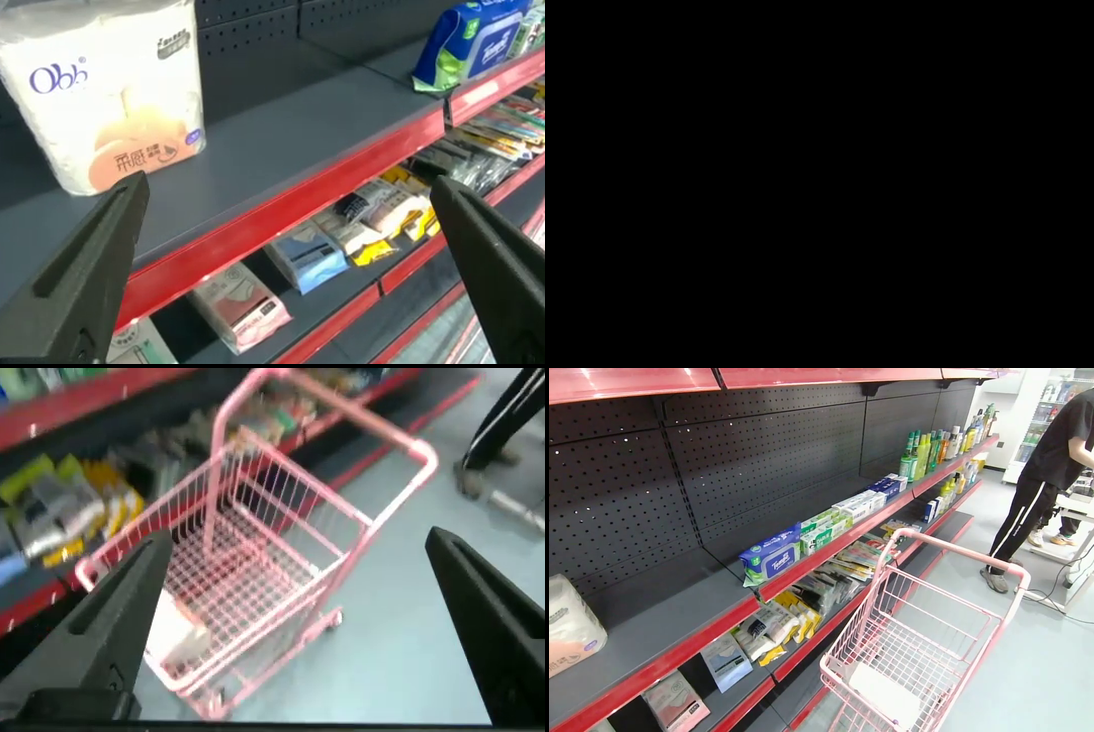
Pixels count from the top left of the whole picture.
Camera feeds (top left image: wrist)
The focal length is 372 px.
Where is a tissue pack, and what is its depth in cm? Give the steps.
Pixel: (103, 91)
Edge pixels: (11, 97), (200, 82)
Size in pixels = √((200 - 11)² + (97 - 82)²) = 190 px
Physical size ≈ 15.5 cm
Depth = focal length · physical size / size in pixels = 372 · 15.5 / 190 = 30.3 cm
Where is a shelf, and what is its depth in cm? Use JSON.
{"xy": [276, 141], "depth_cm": 42.0}
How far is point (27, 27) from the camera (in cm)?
27.0
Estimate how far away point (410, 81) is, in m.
0.528
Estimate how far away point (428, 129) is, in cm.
47.9
